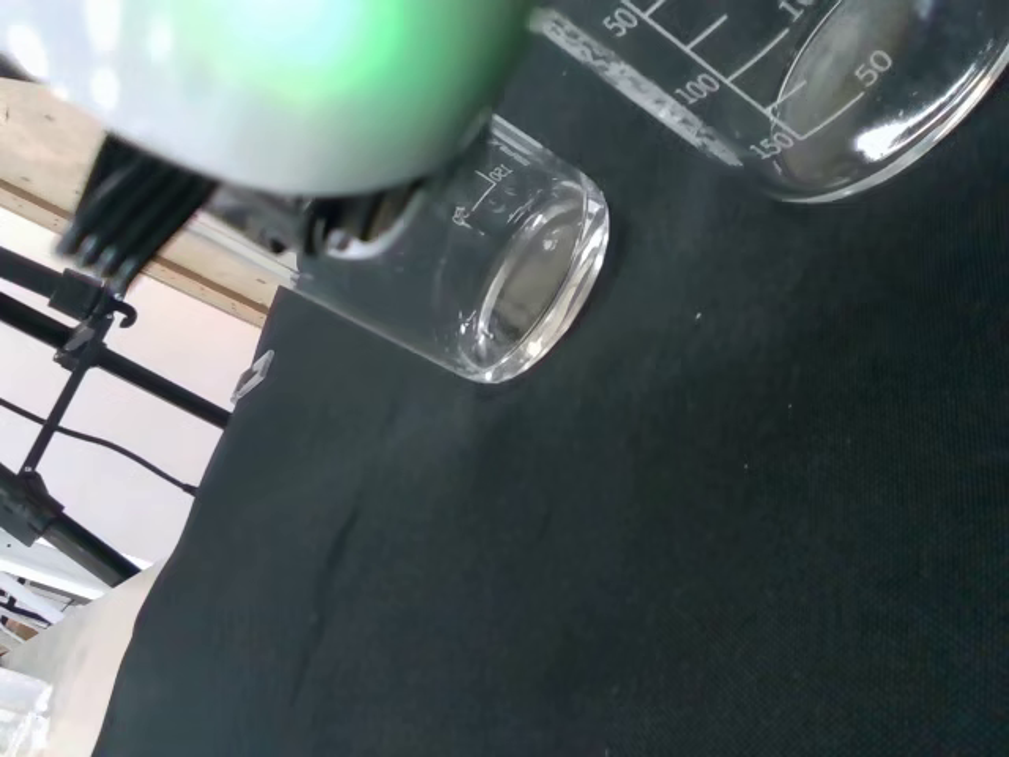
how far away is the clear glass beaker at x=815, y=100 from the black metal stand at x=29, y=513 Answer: Just about 58.2 cm.
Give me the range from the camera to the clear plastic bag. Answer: 63.0 cm from the camera.
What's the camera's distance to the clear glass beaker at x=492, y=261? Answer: That's 27.0 cm.
